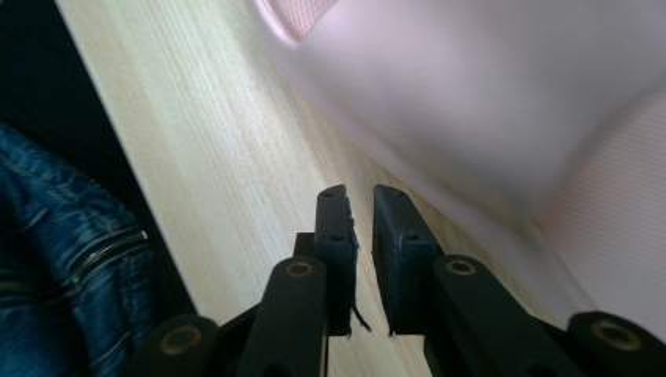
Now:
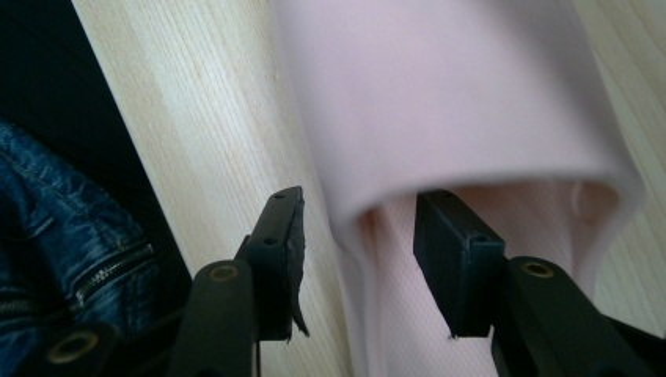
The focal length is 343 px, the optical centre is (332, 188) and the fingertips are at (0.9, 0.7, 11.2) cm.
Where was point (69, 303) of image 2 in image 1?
[68, 289]
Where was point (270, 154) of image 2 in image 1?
[256, 162]
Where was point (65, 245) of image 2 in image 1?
[57, 232]
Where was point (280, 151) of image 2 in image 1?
[265, 159]
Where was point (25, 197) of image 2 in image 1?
[19, 191]
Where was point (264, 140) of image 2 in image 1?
[250, 149]
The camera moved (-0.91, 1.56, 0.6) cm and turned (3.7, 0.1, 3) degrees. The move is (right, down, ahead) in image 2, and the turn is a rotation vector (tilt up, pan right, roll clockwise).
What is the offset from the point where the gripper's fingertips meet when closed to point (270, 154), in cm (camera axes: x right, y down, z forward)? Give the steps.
Same point in image 1: (256, 162)
Lens distortion: small
Corrected for the turn = (256, 162) rotated by (-3.7, -0.1, -3) degrees = (255, 188)
Parallax in y = 188 - 154 = 34 px
Pixels from centre = 188 - 188 = 0 px
Depth = (focal length * move down - pixels from centre * move ahead) / parallax = (343 * 1.56 - 0 * 0.6) / 34 = (535.08 - 0) / 34 = 535.08 / 34 = 15.7 cm
Right of the camera = (x - centre x) * depth / focal length = (270 - 332) * 15.7 / 343 = -2.8 cm
Down from the camera = (y - centre y) * depth / focal length = (154 - 188) * 15.7 / 343 = -1.6 cm
Offset = (right, down, depth) - fingertips = (-2.8, -1.6, 15.7) - (0.9, 0.7, 11.2) = (-3.7, -2.3, 4.5) cm
Between the fingers? no
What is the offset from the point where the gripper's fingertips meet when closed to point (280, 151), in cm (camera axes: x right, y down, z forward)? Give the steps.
Same point in image 1: (265, 159)
Lens distortion: small
Corrected for the turn = (265, 159) rotated by (-3.7, -0.1, -3) degrees = (264, 185)
Parallax in y = 185 - 151 = 34 px
Pixels from centre = 185 - 188 = -3 px
Depth = (focal length * move down - pixels from centre * move ahead) / parallax = (343 * 1.56 - (-3) * 0.6) / 34 = (535.08 - (-1.8)) / 34 = 536.88 / 34 = 15.8 cm
Right of the camera = (x - centre x) * depth / focal length = (280 - 332) * 15.8 / 343 = -2.4 cm
Down from the camera = (y - centre y) * depth / focal length = (151 - 188) * 15.8 / 343 = -1.7 cm
Offset = (right, down, depth) - fingertips = (-2.4, -1.7, 15.8) - (0.9, 0.7, 11.2) = (-3.3, -2.4, 4.6) cm
Between the fingers? no
